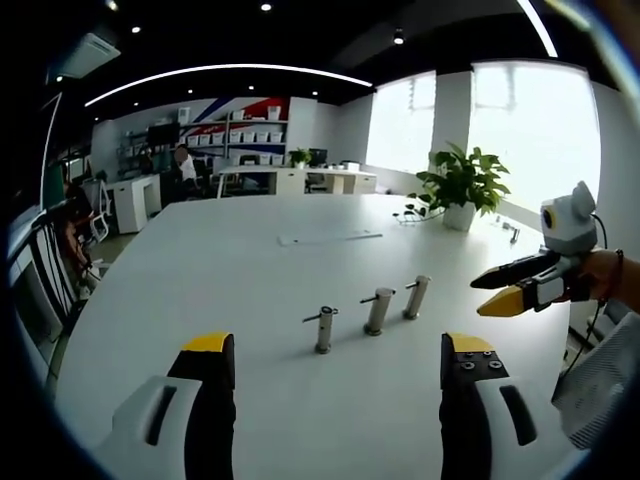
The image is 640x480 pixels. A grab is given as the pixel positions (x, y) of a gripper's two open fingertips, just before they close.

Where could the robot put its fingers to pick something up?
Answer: [[396, 296], [433, 295]]

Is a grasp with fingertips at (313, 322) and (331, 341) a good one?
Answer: Yes

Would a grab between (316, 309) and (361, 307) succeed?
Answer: No

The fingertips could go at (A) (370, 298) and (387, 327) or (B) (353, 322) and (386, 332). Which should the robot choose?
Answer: A

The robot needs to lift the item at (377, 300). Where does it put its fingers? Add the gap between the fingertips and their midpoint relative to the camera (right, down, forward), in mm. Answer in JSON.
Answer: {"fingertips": [[358, 304], [397, 321]], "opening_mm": 54, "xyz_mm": [55, 85, 247]}

